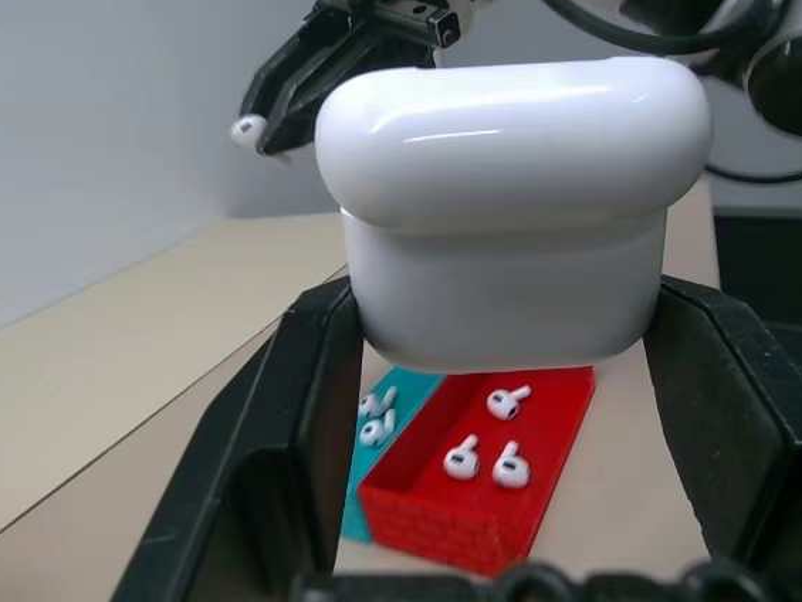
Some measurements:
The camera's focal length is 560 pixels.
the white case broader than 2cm yes
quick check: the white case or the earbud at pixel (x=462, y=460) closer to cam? the white case
